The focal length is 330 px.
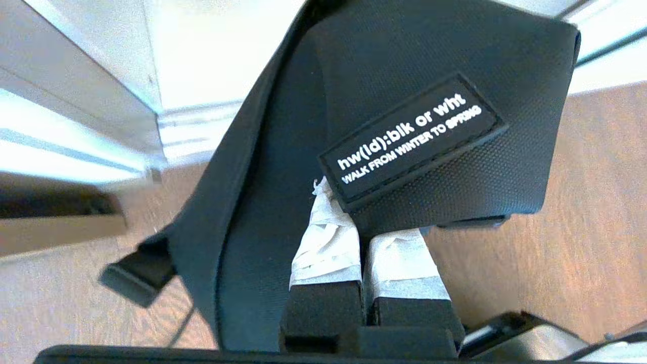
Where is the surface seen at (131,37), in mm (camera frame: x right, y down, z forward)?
(-338, -259, 565)

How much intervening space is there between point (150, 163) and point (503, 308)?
35.83 inches

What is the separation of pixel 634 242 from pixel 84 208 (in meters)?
1.425

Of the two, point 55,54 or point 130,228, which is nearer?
point 55,54

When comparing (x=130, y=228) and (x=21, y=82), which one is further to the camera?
(x=130, y=228)

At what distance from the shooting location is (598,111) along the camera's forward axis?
1.019 m

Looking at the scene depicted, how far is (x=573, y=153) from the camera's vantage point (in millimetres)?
973

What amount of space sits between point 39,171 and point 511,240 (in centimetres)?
100.1

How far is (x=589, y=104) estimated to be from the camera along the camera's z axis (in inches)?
39.85

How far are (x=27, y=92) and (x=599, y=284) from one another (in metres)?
1.255

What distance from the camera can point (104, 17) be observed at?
0.463m

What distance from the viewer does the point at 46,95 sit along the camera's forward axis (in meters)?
0.313

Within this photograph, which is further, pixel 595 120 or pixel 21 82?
pixel 595 120

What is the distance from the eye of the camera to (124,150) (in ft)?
1.623

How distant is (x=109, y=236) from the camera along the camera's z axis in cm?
64.9

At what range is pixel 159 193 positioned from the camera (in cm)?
72.2

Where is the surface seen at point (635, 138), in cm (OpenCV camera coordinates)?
(99.8, -14.9, 103.8)
